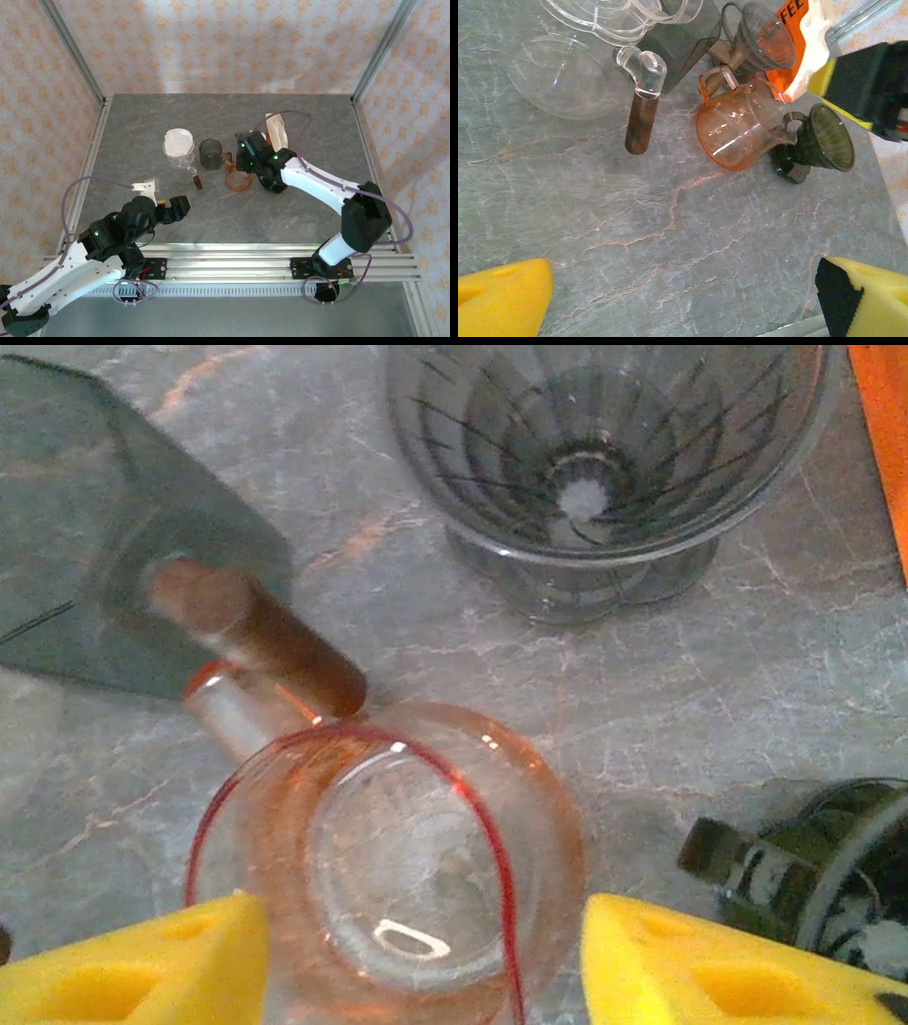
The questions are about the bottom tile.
In image space, the end effector points at the orange packet near (900,440) after moving up.
From the lens, the orange packet near (900,440) is about 194 millimetres away.
With respect to the fingers, the orange packet near (900,440) is located on the right.
